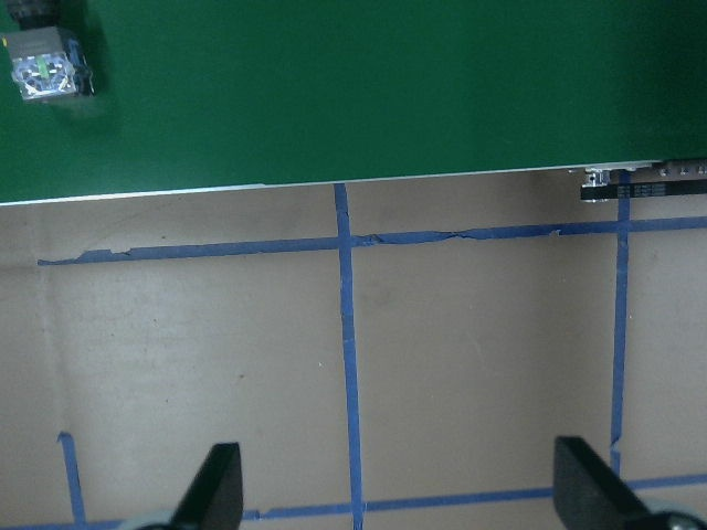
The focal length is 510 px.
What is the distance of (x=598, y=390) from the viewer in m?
0.46

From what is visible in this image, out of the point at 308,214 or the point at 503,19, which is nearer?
the point at 503,19

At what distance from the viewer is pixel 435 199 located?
428 millimetres

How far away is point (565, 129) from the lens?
1.146 feet

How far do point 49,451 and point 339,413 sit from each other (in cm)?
25.4

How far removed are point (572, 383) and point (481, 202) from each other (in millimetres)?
184

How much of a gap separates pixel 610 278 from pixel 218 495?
414 mm

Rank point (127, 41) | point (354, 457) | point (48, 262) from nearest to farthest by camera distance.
point (127, 41), point (48, 262), point (354, 457)

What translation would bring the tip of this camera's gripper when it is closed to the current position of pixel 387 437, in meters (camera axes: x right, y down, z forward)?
(0.016, 0.097, 0.298)

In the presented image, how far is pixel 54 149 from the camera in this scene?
1.100 ft

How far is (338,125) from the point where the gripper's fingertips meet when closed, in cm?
23.7

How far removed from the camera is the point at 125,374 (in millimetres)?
437

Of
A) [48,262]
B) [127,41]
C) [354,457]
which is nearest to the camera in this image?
[127,41]

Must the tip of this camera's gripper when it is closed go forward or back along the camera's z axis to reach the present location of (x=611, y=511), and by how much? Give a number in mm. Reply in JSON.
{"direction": "back", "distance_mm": 50}

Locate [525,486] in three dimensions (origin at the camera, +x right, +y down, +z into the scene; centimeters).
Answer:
(15.6, 20.4, 47.2)

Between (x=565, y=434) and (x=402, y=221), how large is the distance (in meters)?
0.25

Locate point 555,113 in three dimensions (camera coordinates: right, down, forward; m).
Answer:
(0.135, -0.103, 0.347)

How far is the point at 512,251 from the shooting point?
43.8cm

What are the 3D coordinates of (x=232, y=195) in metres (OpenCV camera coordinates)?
(-0.100, -0.056, 0.418)

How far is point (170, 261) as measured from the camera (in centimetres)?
42.4

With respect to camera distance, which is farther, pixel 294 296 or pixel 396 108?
pixel 294 296

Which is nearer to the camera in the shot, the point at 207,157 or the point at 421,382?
the point at 207,157

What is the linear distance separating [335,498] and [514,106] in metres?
0.36

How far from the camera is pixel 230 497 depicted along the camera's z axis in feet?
0.44

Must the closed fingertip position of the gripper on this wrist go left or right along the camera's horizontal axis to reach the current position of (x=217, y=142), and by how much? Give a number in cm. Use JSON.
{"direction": "left", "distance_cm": 10.3}

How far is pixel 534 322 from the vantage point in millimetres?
449

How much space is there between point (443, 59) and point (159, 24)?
185 millimetres
